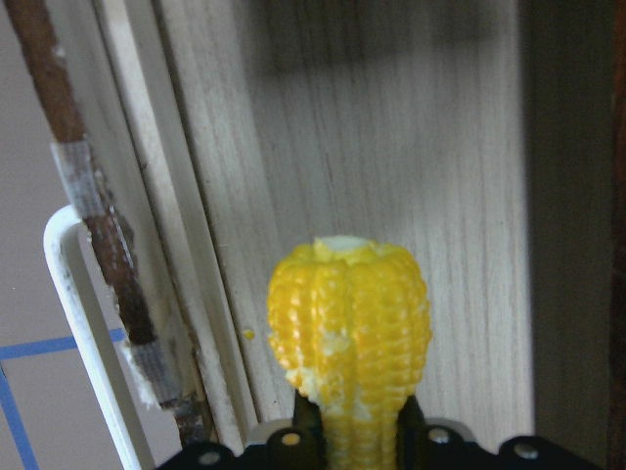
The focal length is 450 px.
Operator: From the camera, how far is the corn?
Robot: 12.5 cm
Operator: So how far away from us is the white handle in this picture?
Robot: 17.4 cm
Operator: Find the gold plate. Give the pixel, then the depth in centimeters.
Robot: no gold plate in this image
